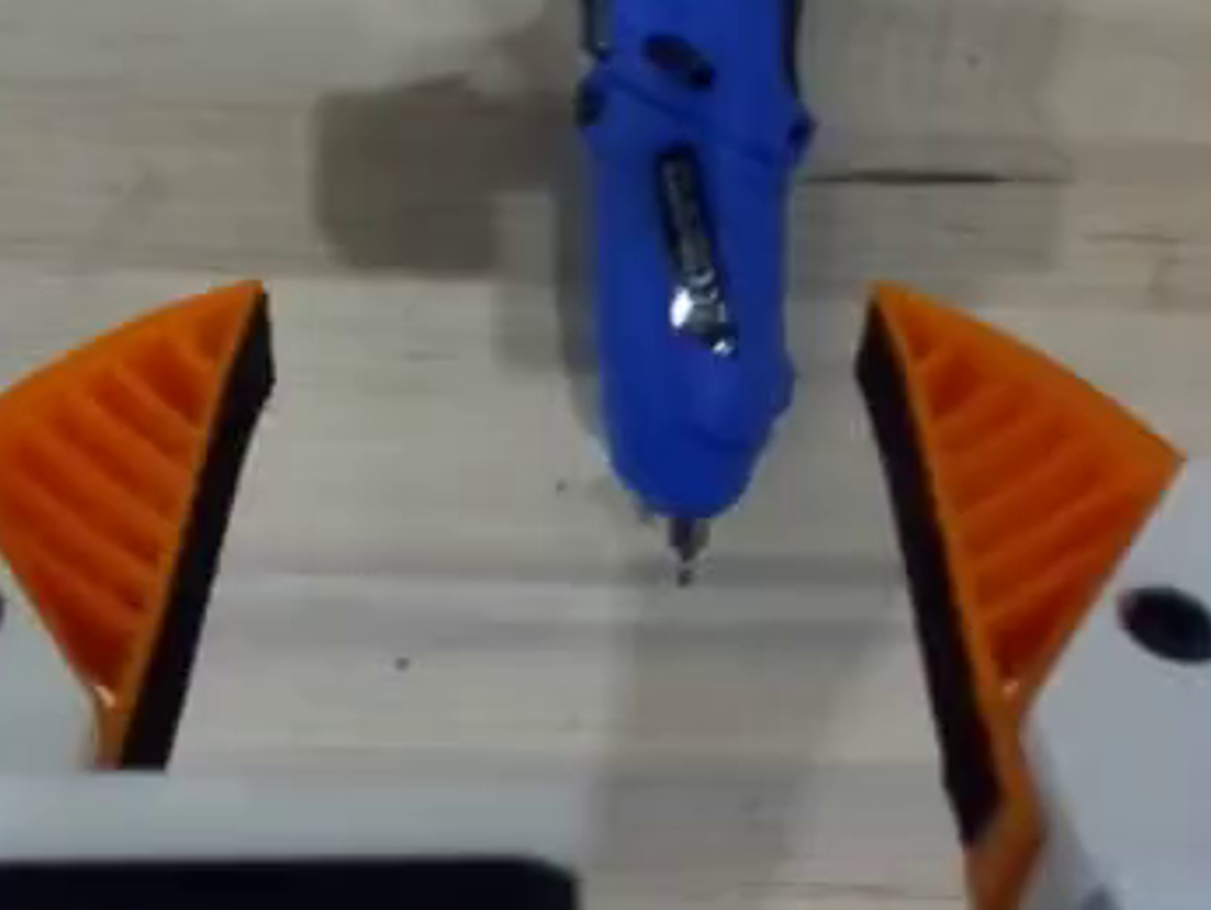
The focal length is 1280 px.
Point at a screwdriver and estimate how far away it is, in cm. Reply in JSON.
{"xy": [680, 138], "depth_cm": 29.7}
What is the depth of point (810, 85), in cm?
33.5
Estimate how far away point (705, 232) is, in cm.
30.1
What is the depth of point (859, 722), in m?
0.39
